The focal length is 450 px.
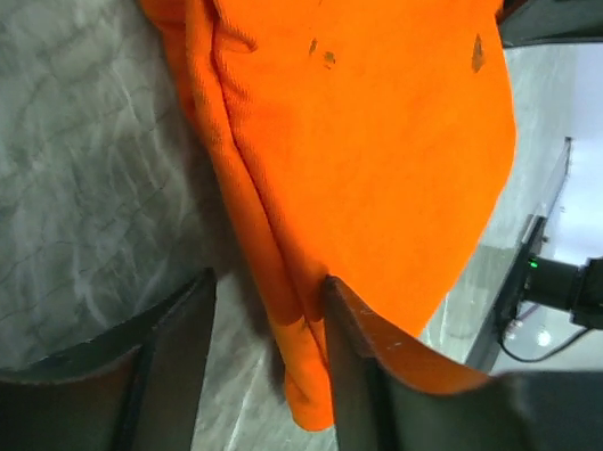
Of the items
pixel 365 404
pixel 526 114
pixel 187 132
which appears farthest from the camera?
pixel 526 114

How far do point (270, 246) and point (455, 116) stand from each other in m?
0.128

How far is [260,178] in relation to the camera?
0.412 ft

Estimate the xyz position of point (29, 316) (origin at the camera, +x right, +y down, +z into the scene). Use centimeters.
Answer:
(-6.7, 2.2, 10.6)

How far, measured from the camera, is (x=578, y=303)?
0.559 m

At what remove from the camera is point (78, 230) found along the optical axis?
4.39 inches

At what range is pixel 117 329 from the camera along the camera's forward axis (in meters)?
0.092

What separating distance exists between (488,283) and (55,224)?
47.3cm

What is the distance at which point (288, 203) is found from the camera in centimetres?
13.4

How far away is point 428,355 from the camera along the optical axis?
82mm

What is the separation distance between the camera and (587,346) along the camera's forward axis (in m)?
1.170

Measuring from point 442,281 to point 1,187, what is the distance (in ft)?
0.648

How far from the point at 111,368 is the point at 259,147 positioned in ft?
0.235

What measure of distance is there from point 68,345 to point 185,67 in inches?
3.20

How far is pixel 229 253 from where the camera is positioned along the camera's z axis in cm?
15.8

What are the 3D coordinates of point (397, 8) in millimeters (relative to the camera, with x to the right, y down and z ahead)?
(35, -79, 163)

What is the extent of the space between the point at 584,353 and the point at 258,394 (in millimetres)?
1286

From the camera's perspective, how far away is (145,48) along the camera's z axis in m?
0.116

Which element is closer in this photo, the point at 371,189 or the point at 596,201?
the point at 371,189

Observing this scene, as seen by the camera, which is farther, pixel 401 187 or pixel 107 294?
pixel 401 187

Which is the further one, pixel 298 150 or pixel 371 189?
pixel 371 189

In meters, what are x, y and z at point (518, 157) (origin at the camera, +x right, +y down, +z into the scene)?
(0.228, -0.072, 0.478)

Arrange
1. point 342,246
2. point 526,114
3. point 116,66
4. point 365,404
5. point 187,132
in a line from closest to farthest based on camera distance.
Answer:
1. point 365,404
2. point 116,66
3. point 187,132
4. point 342,246
5. point 526,114
